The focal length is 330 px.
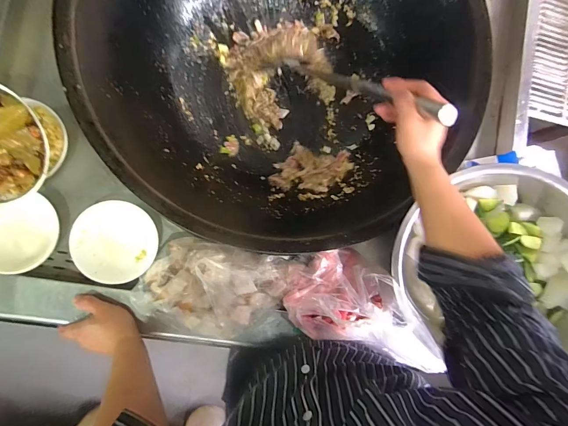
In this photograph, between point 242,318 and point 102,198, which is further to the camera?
point 102,198

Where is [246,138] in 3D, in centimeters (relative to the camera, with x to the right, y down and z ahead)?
(-9.9, -19.5, 85.9)

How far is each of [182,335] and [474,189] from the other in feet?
2.040

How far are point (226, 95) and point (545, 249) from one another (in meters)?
0.793

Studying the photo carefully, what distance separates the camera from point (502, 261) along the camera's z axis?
1.316 ft

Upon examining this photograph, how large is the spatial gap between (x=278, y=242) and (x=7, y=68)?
0.620 meters

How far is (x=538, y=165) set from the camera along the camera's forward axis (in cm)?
66.4

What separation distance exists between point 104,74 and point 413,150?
592mm

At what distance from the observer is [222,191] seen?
72.5cm

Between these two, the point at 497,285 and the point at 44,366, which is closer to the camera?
the point at 497,285

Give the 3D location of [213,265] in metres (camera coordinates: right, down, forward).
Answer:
(-0.123, 0.091, 0.574)

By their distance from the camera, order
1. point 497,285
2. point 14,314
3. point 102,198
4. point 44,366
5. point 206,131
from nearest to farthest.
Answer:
point 497,285, point 14,314, point 102,198, point 206,131, point 44,366

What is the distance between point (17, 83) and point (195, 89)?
1.187ft

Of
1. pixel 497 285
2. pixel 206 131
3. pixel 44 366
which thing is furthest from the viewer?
pixel 44 366

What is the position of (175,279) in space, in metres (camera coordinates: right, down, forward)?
(-0.191, 0.117, 0.579)

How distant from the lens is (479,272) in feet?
1.314

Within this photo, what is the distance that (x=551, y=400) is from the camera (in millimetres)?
249

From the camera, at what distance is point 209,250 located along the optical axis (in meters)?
0.593

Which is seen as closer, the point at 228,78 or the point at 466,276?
the point at 466,276

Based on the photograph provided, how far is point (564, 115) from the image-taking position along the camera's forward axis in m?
0.949

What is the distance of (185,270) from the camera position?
0.580 meters

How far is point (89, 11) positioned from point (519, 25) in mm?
925

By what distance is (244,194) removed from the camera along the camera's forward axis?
2.466 feet
